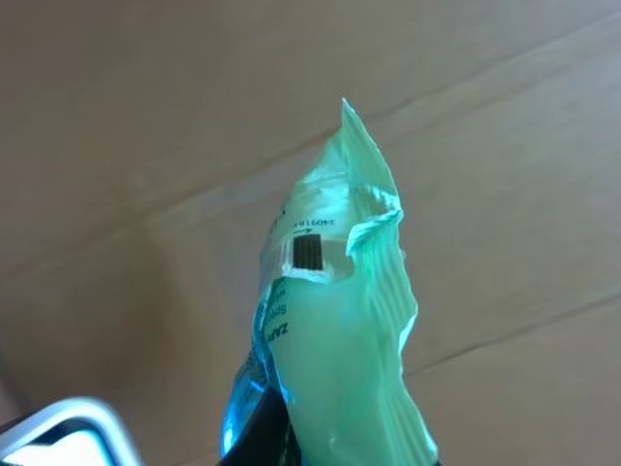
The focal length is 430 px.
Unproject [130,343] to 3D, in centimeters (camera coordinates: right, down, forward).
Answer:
(-10.5, 6.4, 25.6)

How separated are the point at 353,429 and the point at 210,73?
0.205 m

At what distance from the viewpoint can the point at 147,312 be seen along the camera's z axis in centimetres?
25.2

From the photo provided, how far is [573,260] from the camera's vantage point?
229 mm

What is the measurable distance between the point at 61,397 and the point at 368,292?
0.260 meters

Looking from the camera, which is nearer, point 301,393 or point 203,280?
point 301,393

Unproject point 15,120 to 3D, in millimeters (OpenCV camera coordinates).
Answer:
(-159, -61, 236)

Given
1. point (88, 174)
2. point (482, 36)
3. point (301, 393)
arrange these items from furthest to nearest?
1. point (88, 174)
2. point (482, 36)
3. point (301, 393)

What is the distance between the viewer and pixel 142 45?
0.739 feet

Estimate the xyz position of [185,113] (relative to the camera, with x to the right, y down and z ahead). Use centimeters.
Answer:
(-6.6, -6.3, 23.0)

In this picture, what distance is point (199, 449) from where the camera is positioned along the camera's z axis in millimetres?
267

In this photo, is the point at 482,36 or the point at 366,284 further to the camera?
the point at 482,36

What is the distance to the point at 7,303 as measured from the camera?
0.255 m

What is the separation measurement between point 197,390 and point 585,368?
22.7 cm

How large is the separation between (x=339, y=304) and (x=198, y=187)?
0.580 ft

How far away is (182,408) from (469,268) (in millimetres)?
187

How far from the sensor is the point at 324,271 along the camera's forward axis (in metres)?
0.081

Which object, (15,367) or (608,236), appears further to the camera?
(15,367)

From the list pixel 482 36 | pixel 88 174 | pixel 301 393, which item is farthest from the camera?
pixel 88 174

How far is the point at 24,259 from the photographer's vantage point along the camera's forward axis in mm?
250

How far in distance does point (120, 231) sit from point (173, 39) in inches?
4.23

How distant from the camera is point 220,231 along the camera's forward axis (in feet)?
0.789

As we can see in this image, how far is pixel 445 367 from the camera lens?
0.807 feet
